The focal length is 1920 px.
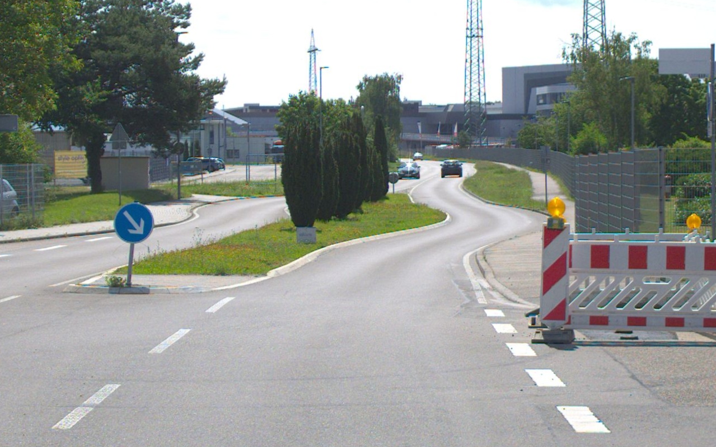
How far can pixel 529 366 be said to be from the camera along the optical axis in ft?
56.3

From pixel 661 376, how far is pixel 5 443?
21.9 feet

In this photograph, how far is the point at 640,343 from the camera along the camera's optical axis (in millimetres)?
20235

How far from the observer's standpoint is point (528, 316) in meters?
23.9

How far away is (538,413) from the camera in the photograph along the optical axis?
1363 centimetres

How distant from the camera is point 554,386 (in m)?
15.5

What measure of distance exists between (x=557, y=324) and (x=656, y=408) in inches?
329

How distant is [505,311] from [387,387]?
9.78 m

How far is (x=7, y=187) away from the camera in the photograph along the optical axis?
56.6m

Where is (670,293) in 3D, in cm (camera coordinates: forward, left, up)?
(2470, -402, -90)

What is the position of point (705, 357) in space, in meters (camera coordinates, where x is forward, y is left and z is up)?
(18.40, -3.33, -1.28)

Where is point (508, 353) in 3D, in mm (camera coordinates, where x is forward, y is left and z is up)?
(18455, -1443, -1249)

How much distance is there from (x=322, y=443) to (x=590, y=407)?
275 centimetres

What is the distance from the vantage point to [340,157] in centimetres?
6193

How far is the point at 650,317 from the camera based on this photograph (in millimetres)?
20495

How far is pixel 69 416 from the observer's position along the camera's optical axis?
13.2 m

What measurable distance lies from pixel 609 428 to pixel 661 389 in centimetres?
273

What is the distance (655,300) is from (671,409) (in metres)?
10.7
